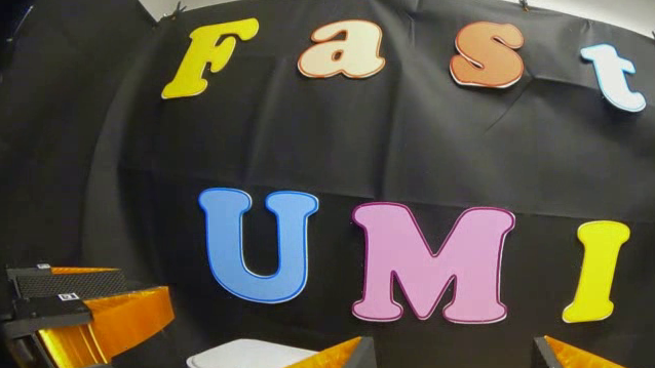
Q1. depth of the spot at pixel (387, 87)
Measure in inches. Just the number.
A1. 33.3

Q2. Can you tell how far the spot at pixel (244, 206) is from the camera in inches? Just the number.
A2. 33.2

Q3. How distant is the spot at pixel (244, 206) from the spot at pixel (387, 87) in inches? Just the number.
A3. 20.3

